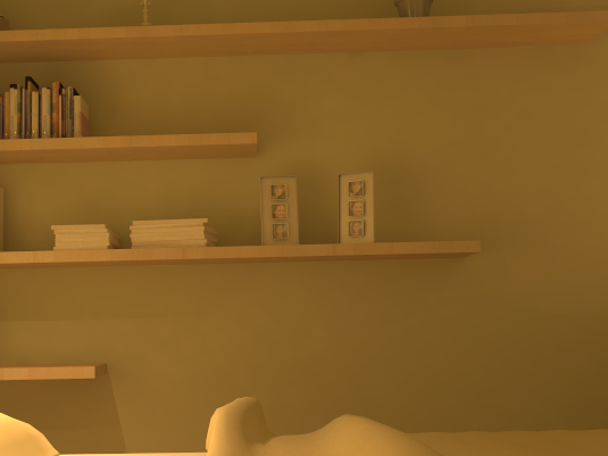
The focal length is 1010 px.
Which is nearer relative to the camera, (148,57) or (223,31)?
(223,31)

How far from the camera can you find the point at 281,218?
144 inches

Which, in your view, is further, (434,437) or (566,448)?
(434,437)

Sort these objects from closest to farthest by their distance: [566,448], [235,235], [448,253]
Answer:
[566,448], [448,253], [235,235]

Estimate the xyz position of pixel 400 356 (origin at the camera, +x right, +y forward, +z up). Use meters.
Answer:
(0.35, 3.79, -0.47)

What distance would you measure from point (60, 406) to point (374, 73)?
1.73 m

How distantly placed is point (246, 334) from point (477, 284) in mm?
879

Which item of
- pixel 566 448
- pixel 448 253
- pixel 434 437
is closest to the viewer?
pixel 566 448

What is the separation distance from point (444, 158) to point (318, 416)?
1073 millimetres

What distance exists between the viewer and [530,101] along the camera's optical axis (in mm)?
3914

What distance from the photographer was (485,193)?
387cm

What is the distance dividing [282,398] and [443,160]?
1076mm

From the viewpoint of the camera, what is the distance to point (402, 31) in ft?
11.9

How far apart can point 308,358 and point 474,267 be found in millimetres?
704

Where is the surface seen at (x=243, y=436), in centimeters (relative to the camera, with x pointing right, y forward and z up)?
(-13, 222, -45)

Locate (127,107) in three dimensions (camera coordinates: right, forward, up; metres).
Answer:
(-0.68, 3.82, 0.46)

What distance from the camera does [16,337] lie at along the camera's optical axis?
372 cm

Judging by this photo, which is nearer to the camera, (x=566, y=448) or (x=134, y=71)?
(x=566, y=448)

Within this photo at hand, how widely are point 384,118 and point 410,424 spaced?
1139 mm

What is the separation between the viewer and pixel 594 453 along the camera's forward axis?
7.21 feet

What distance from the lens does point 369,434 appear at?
2015mm

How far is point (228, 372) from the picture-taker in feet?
12.3

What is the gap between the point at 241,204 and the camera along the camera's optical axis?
3814 millimetres
